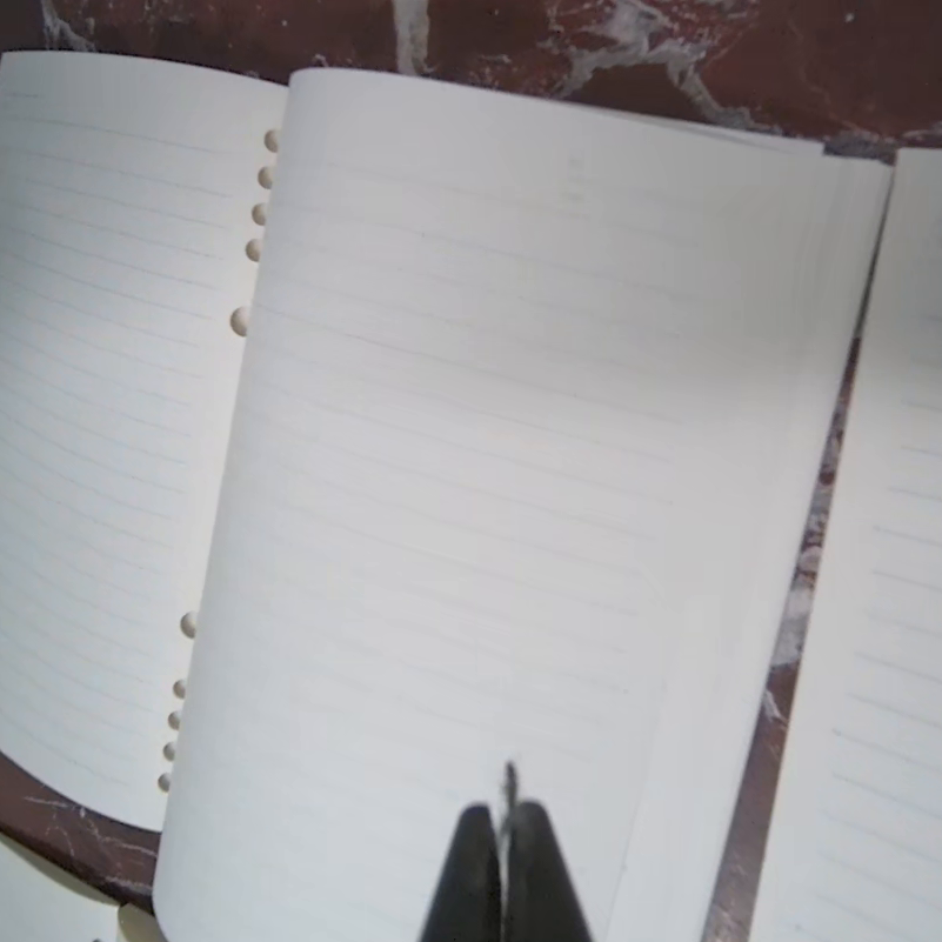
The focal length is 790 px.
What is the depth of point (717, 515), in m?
0.17
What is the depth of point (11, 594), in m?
0.28
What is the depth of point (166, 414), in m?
0.25
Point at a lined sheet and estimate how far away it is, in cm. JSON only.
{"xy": [127, 145], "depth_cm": 25.9}
